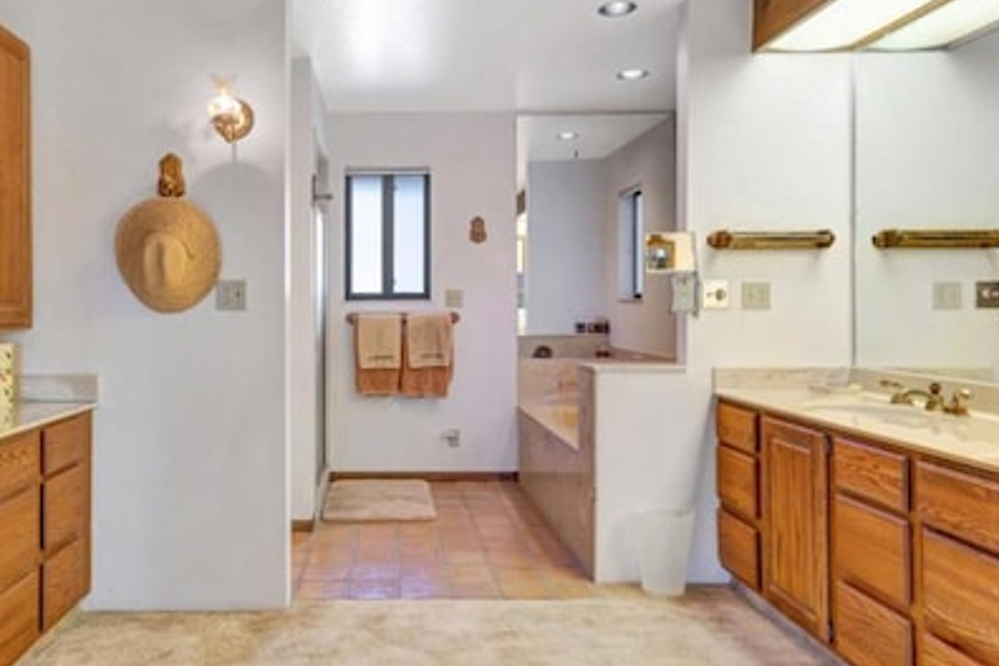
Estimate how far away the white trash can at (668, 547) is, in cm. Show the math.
Edges: (664, 508), (664, 597)
Physical size ~ 34.9 cm
Size in pixels = 597 - 508 = 89 px
Focal length ~ 800 px
Depth = focal length * physical size / size in pixels = 800 * 34.9 / 89 = 313.7 cm
